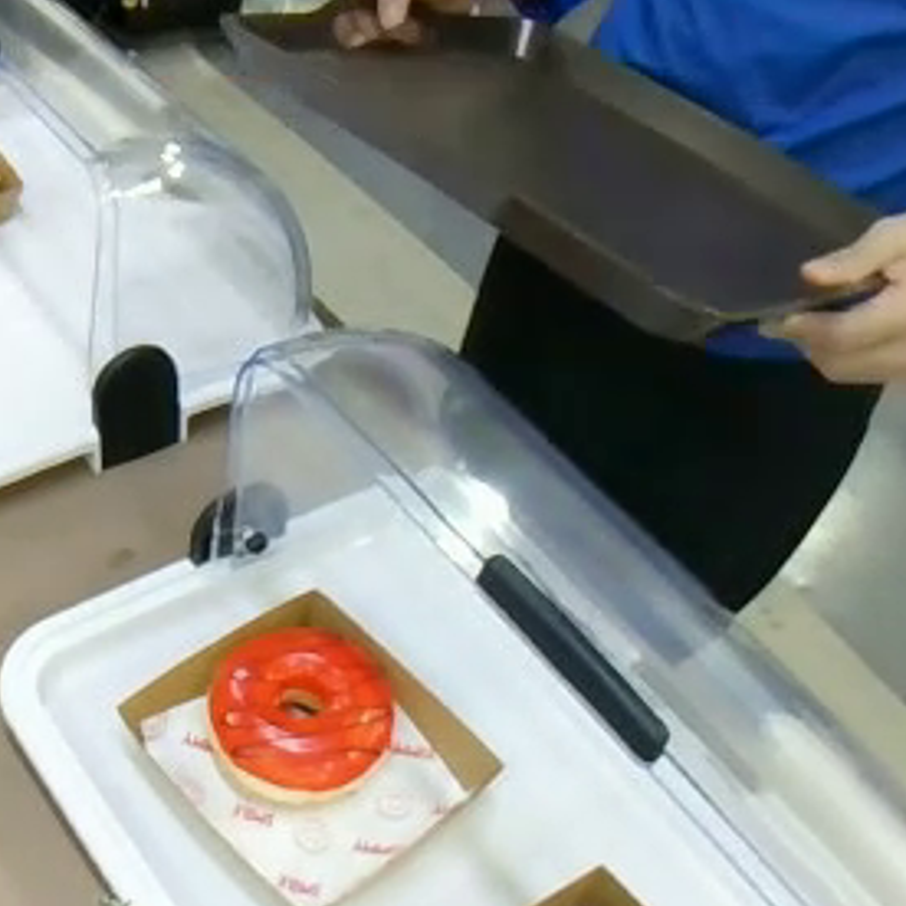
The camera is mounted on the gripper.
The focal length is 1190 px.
Prompt: If you counted objects on each side of the photo's vertical midline, which side's count, right or left, would include the red donut?
Response: left

Prompt: If the camera rolled a half turn around its lens axis, which side of the image would the dark tray at pixel column 674, row 215 be on, left or right?
Response: left

